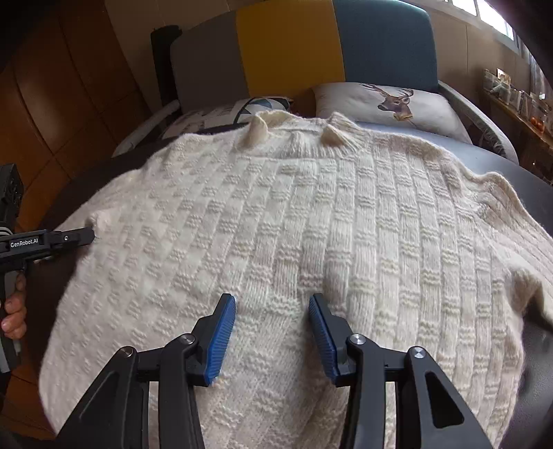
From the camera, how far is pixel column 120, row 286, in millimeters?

154 millimeters.

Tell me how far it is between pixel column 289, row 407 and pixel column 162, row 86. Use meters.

1.267 meters.

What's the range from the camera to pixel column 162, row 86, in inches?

30.8 inches.

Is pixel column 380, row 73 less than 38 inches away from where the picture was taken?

Yes.

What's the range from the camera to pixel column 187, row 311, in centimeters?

13.2 centimeters.

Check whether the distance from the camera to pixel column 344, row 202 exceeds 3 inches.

Yes.

